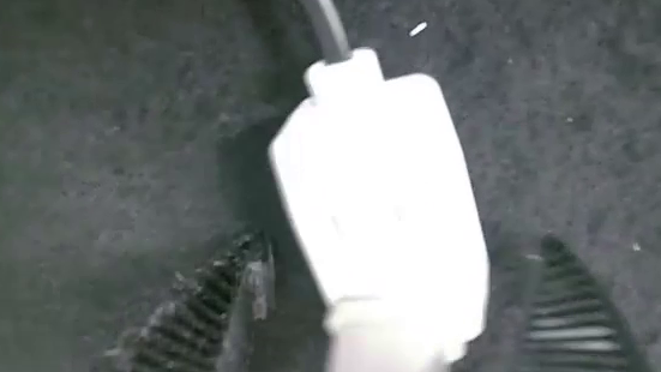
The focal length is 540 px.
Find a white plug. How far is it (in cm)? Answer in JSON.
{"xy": [367, 159], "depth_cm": 9.8}
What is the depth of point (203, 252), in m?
0.12
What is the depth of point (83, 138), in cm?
10.8
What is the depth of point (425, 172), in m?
0.10
